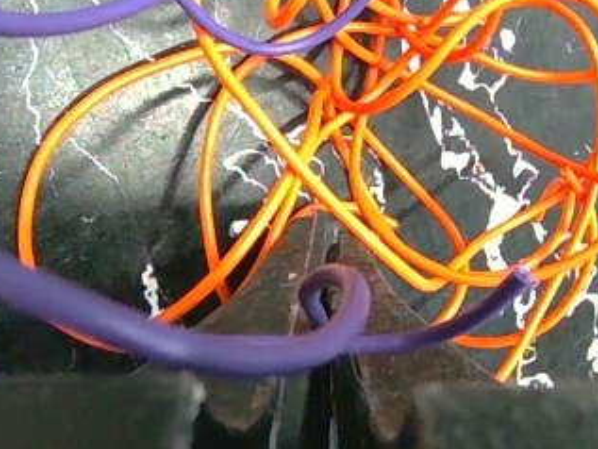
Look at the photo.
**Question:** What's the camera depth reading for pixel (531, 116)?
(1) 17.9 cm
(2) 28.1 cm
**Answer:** 1

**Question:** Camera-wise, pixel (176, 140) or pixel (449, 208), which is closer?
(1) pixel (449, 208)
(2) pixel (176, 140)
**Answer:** 2

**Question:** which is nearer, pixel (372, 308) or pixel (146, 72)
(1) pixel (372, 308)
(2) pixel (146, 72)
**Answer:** 1

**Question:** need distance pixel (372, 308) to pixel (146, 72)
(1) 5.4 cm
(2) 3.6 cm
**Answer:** 1

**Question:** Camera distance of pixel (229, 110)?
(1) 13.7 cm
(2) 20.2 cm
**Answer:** 1

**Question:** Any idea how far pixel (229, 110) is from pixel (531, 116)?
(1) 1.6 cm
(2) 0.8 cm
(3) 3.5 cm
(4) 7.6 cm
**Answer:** 4

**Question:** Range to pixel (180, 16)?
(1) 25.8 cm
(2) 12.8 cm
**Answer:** 2

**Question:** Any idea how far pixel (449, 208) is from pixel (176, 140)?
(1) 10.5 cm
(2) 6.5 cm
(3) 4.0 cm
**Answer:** 2

